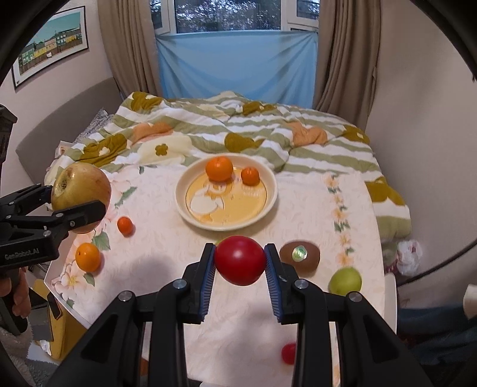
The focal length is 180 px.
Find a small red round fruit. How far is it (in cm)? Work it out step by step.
Pixel: (239, 258)
Endpoints: (221, 241), (258, 278)
Apparent size = √((258 - 221)² + (278 - 241)²) = 52 px
Real size ≈ 3.2 cm
Depth = focal length · real size / apparent size = 180 · 3.2 / 52 = 11.1 cm
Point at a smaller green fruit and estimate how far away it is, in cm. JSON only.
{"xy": [345, 281], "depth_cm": 20.9}
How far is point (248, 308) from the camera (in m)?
0.234
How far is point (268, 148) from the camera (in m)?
0.682
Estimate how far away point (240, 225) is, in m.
0.287
